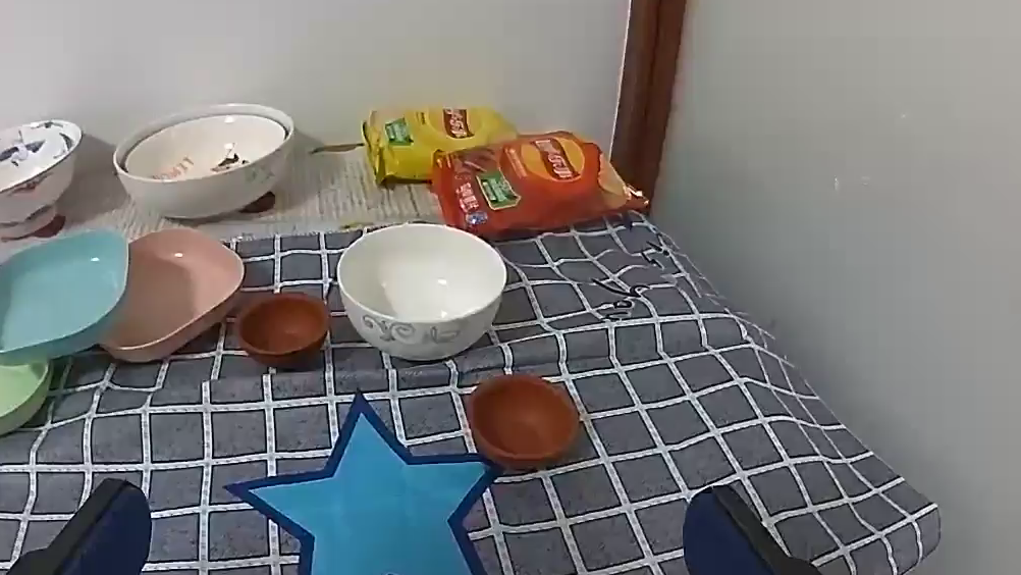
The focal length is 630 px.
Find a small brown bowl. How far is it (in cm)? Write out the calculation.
Location: (521, 420)
Opposite edges: (470, 421), (579, 421)
Size in the image = 579 - 470 = 109 px
Actual size: about 7.1 cm
Distance from the camera = focal length * actual size / size in the image = 630 * 7.1 / 109 = 41.0 cm
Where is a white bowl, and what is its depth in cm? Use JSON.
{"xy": [419, 291], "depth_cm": 49.8}
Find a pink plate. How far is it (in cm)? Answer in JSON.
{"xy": [181, 272], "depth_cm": 53.4}
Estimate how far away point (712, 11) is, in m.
0.614
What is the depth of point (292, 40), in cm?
67.6
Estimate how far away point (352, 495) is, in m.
0.373
